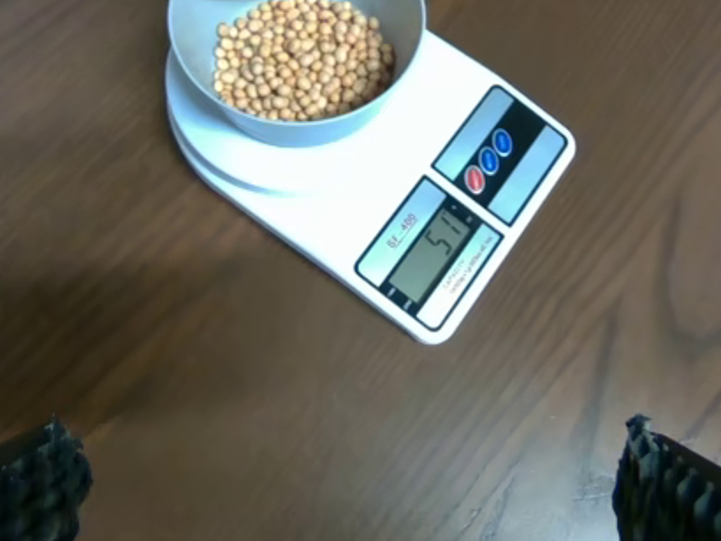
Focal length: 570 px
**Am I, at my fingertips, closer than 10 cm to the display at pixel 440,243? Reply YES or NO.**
NO

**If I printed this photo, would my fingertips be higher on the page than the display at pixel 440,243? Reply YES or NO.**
NO.

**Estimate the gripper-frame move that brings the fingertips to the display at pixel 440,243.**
It's 1.8 in to the right, 2.1 in down and 8.3 in forward in the gripper's frame.

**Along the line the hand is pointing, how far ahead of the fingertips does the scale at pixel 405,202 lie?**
About 8.7 in.

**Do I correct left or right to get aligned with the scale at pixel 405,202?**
The scale at pixel 405,202? right.

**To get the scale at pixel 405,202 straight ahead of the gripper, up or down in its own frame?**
In the end effector's frame, pointing straight at the scale at pixel 405,202 requires the gripper to move down.

